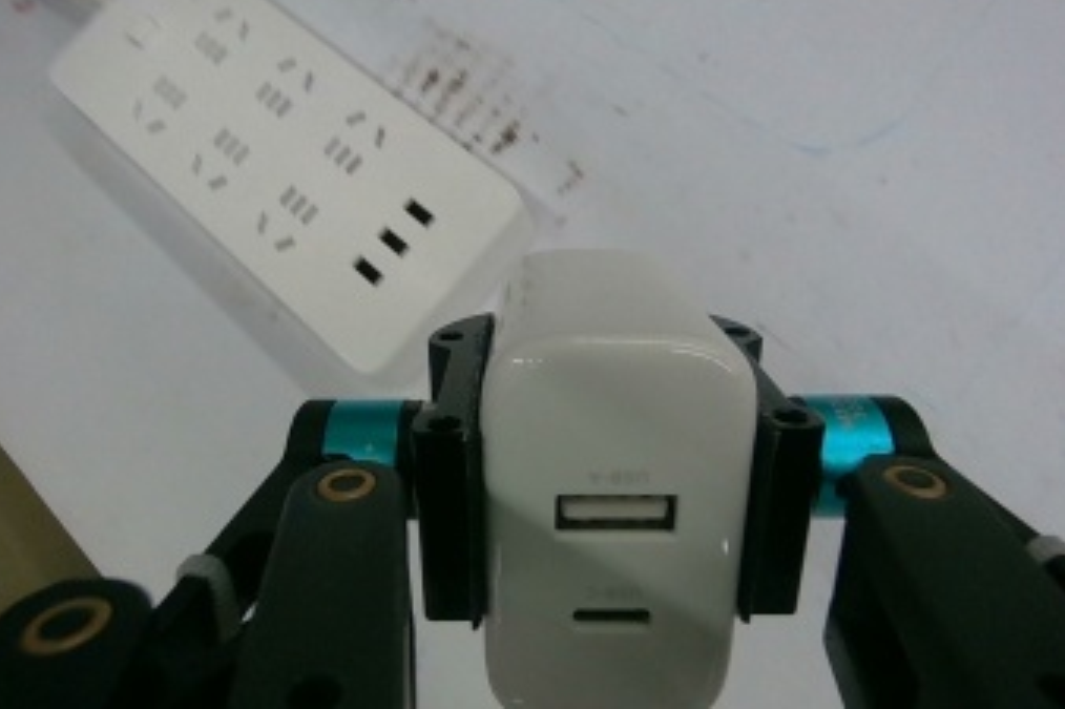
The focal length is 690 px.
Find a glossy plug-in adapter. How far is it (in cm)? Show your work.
Position in the image: (622, 389)
Endpoints: (486, 480), (748, 480)
Size in pixels = 748 - 486 = 262 px
True size ≈ 2.9 cm
Distance = focal length · true size / size in pixels = 690 · 2.9 / 262 = 7.6 cm
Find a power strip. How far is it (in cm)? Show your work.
Position in the image: (370, 222)
Endpoints: (215, 236), (364, 77)
Size in pixels = √((364 - 215)² + (236 - 77)²) = 218 px
True size ≈ 8.4 cm
Distance = focal length · true size / size in pixels = 690 · 8.4 / 218 = 26.6 cm
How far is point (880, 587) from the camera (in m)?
0.063
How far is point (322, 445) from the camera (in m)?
0.083
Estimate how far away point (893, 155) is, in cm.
24.8
